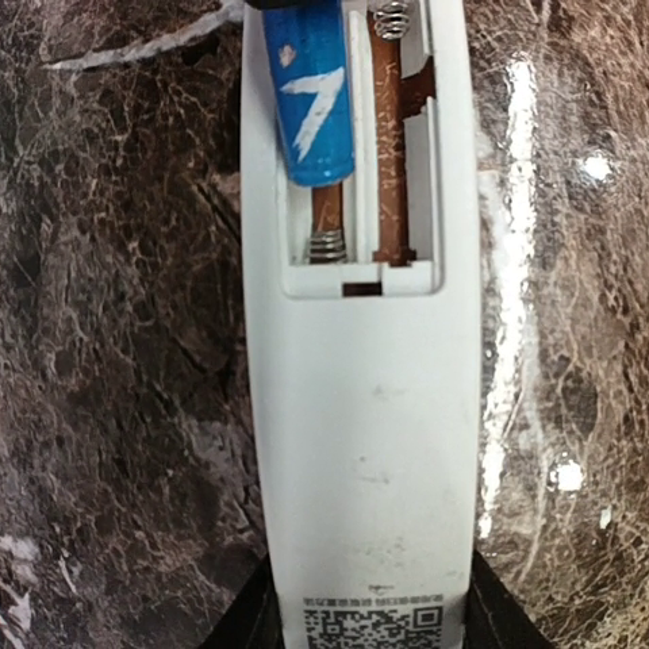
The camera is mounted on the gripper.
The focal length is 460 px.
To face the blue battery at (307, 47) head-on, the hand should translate 0.9 cm to the left and 9.8 cm up.
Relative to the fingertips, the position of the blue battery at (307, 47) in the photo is higher.
